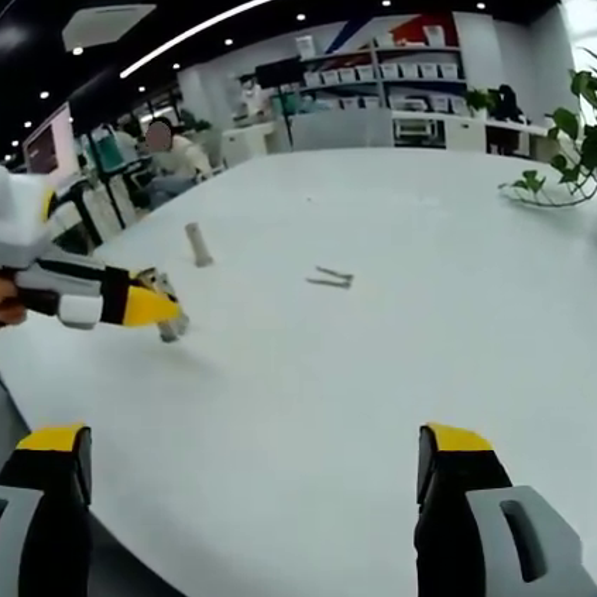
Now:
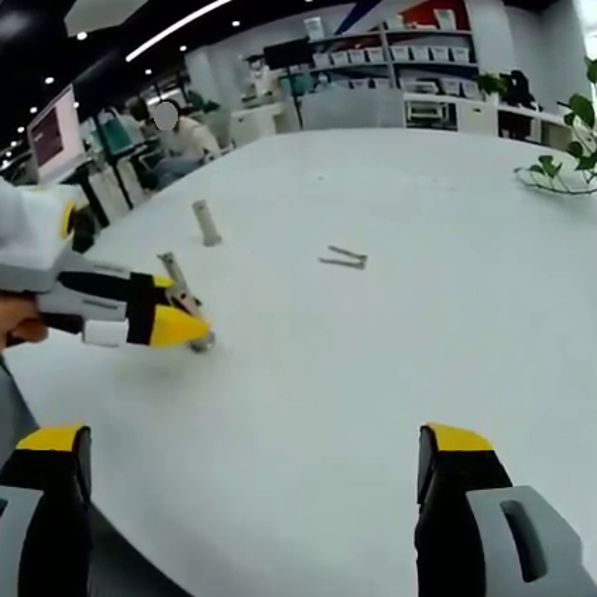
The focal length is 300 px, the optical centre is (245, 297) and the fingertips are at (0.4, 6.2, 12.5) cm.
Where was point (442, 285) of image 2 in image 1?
[426, 301]
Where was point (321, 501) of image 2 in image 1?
[314, 506]
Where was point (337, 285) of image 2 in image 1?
[326, 303]
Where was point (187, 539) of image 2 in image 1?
[183, 542]
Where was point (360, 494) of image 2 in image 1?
[354, 499]
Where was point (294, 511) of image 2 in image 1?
[287, 515]
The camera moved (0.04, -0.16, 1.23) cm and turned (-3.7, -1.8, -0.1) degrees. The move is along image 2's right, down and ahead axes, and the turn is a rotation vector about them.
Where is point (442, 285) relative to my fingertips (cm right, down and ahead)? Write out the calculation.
Match in image 1: (426, 301)
Lens distortion: too large to triangulate
Depth by eye ≈ 23.9 cm
Right of the camera ≈ 18.6 cm
Down from the camera ≈ -1.1 cm
From the fingertips = (right, down, depth) - fingertips = (18.6, -1.1, 23.9) - (0.4, 6.2, 12.5) = (18.2, -7.3, 11.4) cm
Between the fingers? no
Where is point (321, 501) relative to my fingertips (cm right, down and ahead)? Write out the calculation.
Match in image 1: (314, 506)
Lens distortion: large, but it mostly cancels out here
Corrected for the turn = (314, 506) rotated by (3.7, 1.8, 0.1) degrees = (321, 480)
Parallax in y = 480 - 501 = -21 px
Pixels from centre = 480 - 297 = 183 px
Depth = (focal length × move down - pixels from centre × move ahead) / parallax = (300 × (-0.16) - 183 × 1.23) / (-21) = (-48 - 225.09) / (-21) = -273.09 / (-21) = 13.0 cm
Right of the camera ≈ 4.1 cm
Down from the camera ≈ 10.9 cm
From the fingertips = (right, down, depth) - fingertips = (4.1, 10.9, 13.0) - (0.4, 6.2, 12.5) = (3.7, 4.7, 0.5) cm
Between the fingers? no
